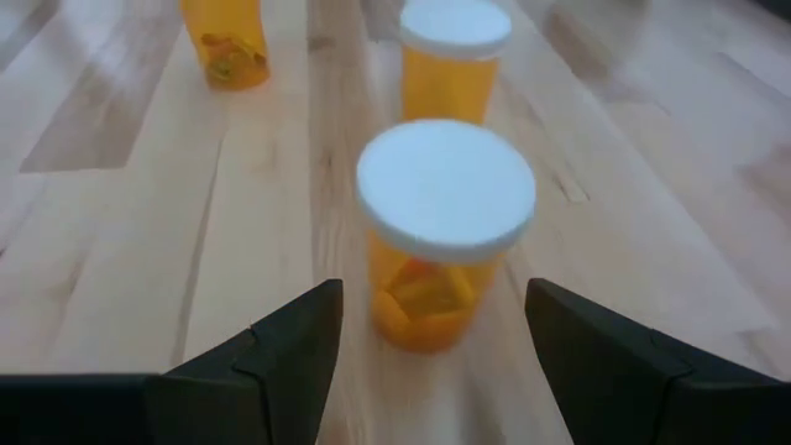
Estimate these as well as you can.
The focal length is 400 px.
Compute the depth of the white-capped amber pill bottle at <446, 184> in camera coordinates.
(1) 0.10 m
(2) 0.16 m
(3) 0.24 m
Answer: (1) 0.10 m
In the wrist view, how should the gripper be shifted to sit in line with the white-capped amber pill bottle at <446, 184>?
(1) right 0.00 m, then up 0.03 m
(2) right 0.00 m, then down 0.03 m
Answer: (1) right 0.00 m, then up 0.03 m
